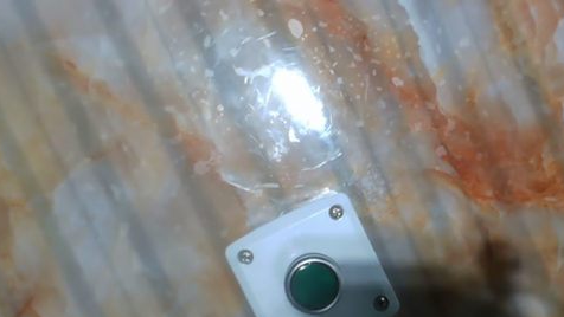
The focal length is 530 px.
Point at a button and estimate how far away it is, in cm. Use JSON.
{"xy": [313, 284], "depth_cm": 26.5}
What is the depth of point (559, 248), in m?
0.360
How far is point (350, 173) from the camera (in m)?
0.347
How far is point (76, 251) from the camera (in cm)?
33.8
